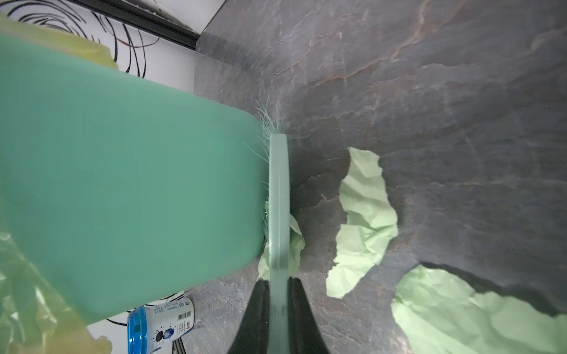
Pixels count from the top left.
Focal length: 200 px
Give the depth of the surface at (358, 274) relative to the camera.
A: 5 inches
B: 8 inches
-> A
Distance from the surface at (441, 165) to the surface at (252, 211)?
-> 6 inches.
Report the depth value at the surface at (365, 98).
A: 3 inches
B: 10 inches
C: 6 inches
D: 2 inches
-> C
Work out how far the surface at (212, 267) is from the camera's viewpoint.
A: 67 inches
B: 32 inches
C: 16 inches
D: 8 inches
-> D
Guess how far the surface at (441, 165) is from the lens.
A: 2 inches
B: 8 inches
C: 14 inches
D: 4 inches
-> D
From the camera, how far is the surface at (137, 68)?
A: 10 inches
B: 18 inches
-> B
